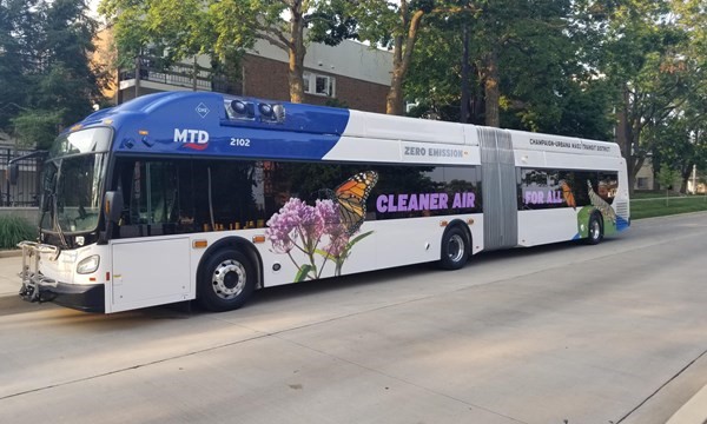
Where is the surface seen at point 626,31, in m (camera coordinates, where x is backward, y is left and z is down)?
(-19.22, -9.38, -6.22)

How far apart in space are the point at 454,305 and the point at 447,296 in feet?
2.59

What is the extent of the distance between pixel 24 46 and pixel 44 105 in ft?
8.94

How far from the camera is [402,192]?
11117mm

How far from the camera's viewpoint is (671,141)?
145 feet

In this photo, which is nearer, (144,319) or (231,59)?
(144,319)

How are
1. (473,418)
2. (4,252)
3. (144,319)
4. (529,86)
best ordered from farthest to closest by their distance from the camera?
(529,86) > (4,252) > (144,319) > (473,418)

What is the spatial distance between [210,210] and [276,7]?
864cm

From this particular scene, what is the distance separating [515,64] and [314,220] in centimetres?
1696

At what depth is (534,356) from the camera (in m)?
6.09

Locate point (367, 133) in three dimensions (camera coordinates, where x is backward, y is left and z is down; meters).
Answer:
(-10.47, -0.25, -1.47)

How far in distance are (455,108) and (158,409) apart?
27577 mm

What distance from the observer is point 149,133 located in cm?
748

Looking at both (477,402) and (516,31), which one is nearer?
(477,402)

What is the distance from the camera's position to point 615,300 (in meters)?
9.00

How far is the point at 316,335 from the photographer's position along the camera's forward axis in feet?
22.9

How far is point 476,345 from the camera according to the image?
6.50 m

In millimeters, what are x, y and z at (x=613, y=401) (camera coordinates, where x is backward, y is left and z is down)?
(-4840, -2249, 1637)

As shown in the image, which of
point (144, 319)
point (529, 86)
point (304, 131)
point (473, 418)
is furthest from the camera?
point (529, 86)

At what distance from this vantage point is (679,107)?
141 ft

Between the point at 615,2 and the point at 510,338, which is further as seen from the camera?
the point at 615,2

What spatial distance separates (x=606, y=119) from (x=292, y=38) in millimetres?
21119

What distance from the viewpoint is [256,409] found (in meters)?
4.60
